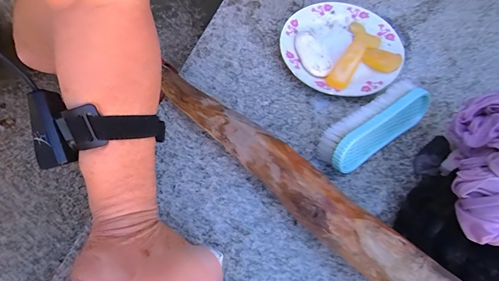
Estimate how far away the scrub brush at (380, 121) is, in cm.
35.1
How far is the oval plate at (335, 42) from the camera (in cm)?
41.4
